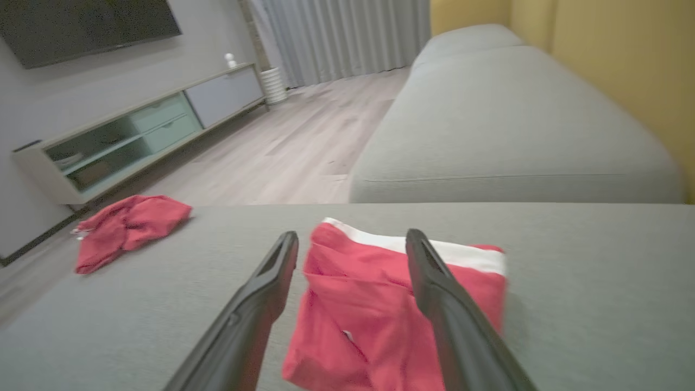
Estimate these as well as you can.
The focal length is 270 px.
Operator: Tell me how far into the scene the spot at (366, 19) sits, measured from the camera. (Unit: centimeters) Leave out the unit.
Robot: 306.7
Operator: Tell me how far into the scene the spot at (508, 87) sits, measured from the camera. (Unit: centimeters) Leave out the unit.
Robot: 69.0
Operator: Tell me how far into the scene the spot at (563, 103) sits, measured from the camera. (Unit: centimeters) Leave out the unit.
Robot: 55.1
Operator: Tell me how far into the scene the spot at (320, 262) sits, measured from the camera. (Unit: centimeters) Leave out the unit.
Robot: 20.4
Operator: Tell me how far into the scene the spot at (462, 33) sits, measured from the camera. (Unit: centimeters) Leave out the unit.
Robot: 176.9
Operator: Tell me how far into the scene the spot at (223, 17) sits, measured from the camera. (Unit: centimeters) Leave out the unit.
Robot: 271.3
